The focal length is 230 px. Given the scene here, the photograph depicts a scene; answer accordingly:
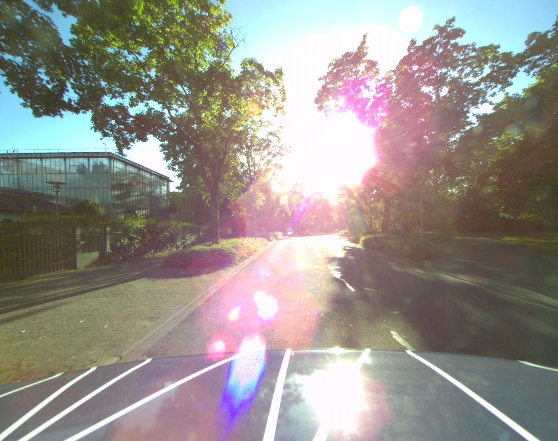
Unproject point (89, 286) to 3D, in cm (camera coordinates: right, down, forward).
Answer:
(-545, 192, 689)

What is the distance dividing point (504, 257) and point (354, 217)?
46175 mm

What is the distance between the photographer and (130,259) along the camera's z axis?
11370mm

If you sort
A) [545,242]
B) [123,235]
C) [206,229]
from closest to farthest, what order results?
[123,235] → [545,242] → [206,229]

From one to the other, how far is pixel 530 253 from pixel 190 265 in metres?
15.4

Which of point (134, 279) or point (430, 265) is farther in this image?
point (430, 265)

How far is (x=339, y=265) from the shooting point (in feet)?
31.3

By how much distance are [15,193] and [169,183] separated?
21226 mm

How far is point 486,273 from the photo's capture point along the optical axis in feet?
23.4

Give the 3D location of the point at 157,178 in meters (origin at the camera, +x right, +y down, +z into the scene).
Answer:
(-21.39, -7.27, 42.88)

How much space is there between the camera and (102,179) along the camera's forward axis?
35.2 m

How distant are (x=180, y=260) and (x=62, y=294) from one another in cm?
347

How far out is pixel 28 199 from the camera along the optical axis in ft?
89.9

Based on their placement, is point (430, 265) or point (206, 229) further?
point (206, 229)

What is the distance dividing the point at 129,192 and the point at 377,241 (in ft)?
115

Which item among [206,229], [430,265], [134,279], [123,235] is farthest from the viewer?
[206,229]

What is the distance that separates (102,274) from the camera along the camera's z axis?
863 cm

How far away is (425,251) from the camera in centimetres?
1021

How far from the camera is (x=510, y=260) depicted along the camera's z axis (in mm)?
8931

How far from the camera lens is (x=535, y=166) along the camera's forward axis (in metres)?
12.7

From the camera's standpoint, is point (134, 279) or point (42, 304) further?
point (134, 279)

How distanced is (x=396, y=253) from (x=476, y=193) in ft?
88.7

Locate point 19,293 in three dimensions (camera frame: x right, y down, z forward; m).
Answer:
(-6.60, 1.87, 6.17)
